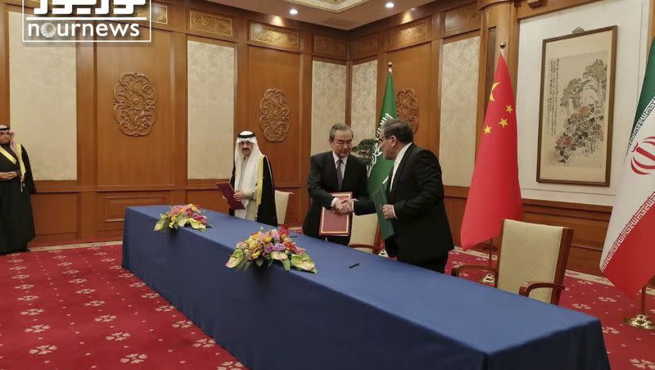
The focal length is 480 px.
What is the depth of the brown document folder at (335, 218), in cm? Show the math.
Edges: (335, 192), (335, 236)
Actual span ≈ 30.1 cm
Span in pixels = 236 − 192 = 44 px
Depth = focal length × actual span ÷ span in pixels = 480 × 30.1 ÷ 44 = 328.4 cm
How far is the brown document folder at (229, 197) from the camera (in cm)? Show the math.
Edges: (222, 182), (238, 209)
Actual span ≈ 27.8 cm
Span in pixels = √((238 − 222)² + (209 − 182)²) = 31 px
Depth = focal length × actual span ÷ span in pixels = 480 × 27.8 ÷ 31 = 430.5 cm
